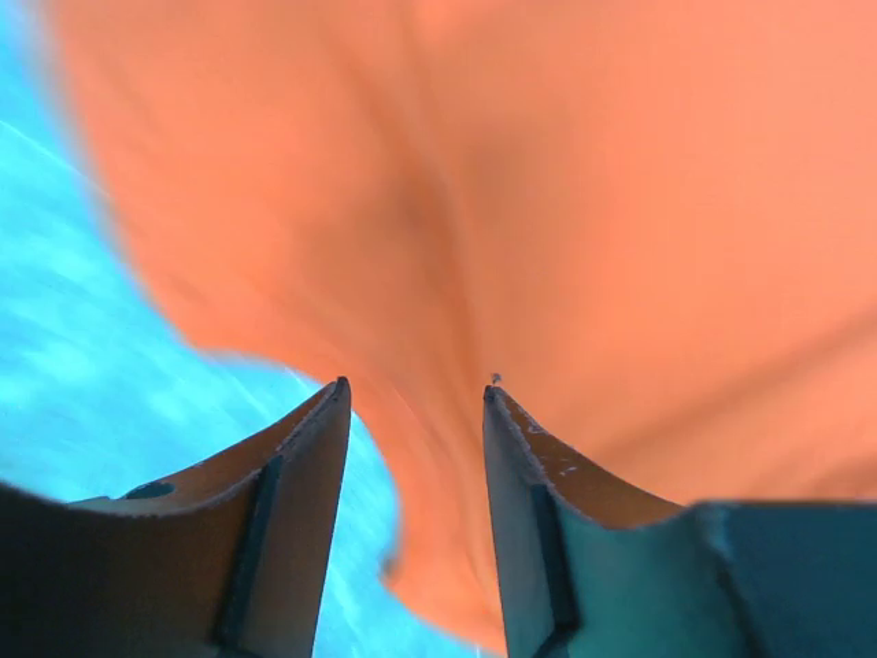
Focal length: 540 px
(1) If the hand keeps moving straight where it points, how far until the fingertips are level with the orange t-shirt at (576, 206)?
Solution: 108 mm
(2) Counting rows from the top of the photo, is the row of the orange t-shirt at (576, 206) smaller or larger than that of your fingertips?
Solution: smaller
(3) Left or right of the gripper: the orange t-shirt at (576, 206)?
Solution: right
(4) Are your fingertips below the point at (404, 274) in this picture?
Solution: yes
